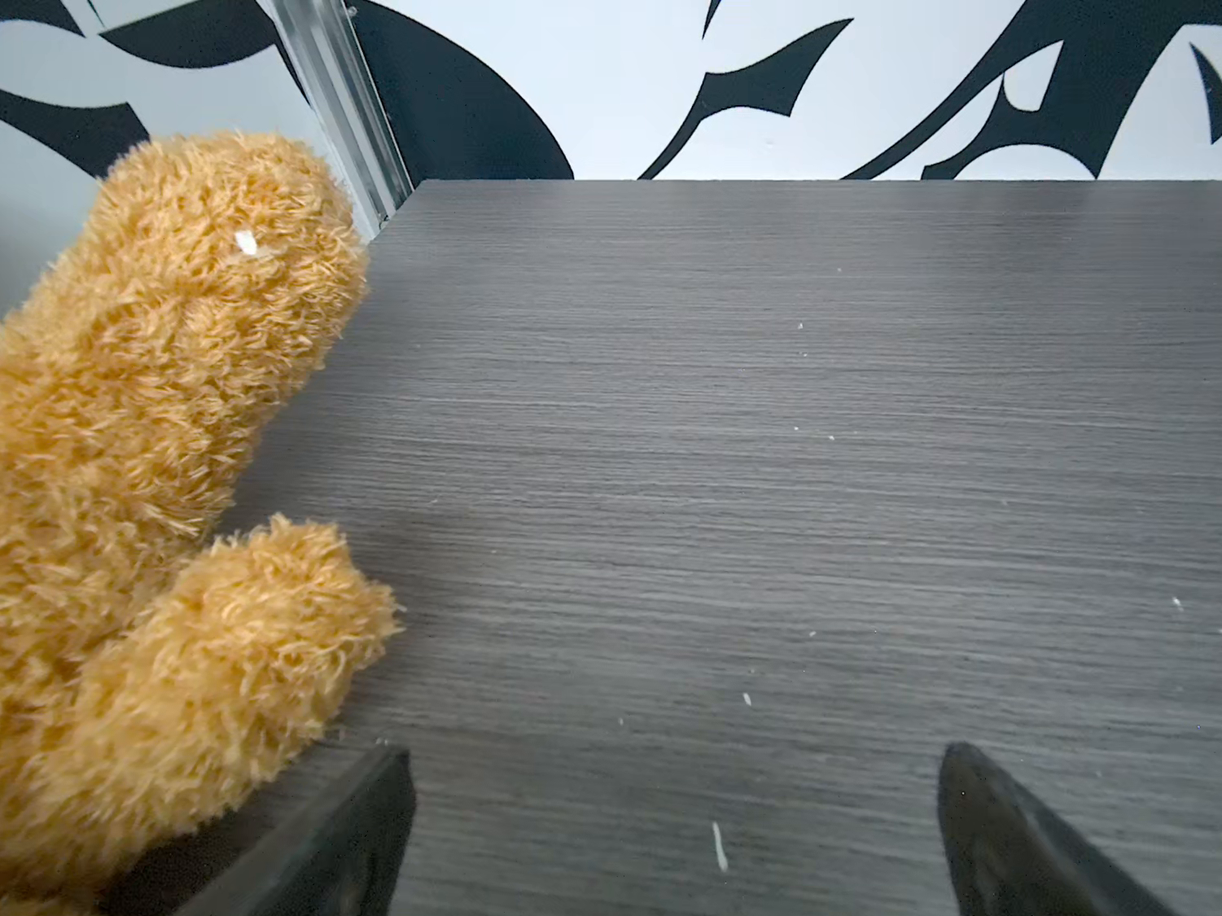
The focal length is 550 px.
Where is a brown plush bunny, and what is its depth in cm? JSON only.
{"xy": [106, 673], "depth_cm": 11.6}
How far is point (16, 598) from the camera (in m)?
0.115
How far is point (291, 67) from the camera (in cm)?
37.1
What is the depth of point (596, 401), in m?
0.243
